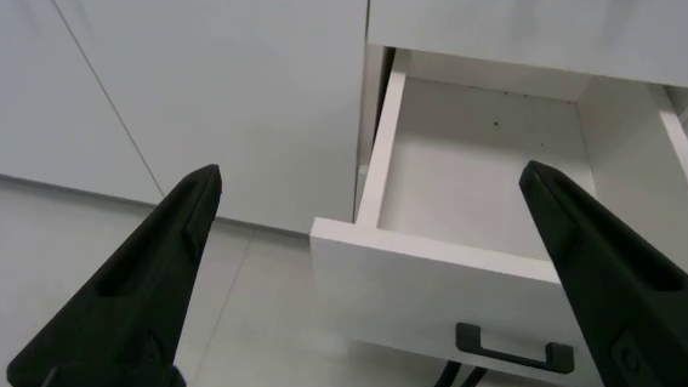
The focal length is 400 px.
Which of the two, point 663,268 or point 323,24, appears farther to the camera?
point 323,24

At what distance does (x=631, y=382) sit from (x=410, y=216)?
1.313 feet

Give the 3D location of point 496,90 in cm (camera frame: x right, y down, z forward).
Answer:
(23.9, -16.1, 61.5)

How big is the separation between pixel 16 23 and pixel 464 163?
618 millimetres

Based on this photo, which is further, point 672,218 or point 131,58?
point 131,58

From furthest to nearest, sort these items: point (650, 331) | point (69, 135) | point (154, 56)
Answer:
point (69, 135), point (154, 56), point (650, 331)

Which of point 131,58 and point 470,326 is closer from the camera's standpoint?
point 470,326

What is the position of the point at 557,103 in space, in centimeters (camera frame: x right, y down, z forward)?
(32.9, -13.8, 60.3)

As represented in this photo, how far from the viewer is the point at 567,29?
369 mm

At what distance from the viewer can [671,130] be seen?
39.5 centimetres

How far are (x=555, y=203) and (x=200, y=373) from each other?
2.336 feet

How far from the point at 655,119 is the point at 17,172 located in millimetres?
1078

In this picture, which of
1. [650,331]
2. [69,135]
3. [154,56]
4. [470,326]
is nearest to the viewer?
[650,331]

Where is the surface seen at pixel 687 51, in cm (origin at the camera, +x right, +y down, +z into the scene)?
(31.7, -13.1, 36.0)

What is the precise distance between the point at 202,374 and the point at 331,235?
1.718ft

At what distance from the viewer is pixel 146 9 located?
45.7 centimetres

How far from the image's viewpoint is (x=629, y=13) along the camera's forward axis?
13.71 inches

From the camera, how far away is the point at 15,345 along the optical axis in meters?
0.714

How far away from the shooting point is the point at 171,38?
479 mm

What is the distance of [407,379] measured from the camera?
66.6cm

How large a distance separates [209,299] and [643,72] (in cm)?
74.4

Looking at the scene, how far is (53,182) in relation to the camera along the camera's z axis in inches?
31.50

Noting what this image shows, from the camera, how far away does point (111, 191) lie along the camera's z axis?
30.30 inches
